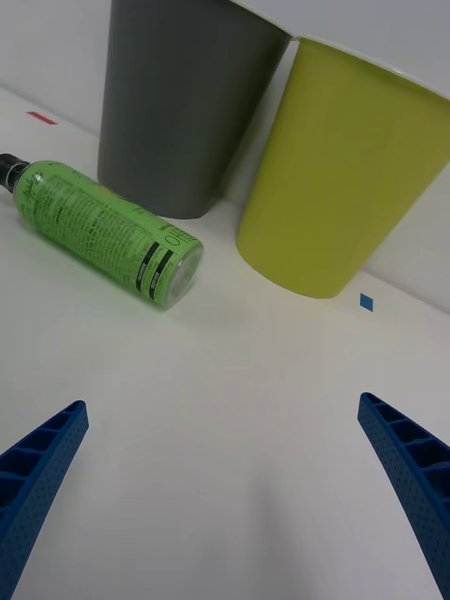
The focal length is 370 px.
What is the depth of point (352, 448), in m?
0.273
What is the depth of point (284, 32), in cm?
35.6
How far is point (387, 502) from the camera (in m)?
0.247
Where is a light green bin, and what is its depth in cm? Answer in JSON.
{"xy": [342, 174], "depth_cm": 34.3}
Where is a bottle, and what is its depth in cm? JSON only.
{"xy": [103, 230], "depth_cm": 29.1}
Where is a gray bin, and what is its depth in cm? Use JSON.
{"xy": [178, 103], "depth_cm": 36.3}
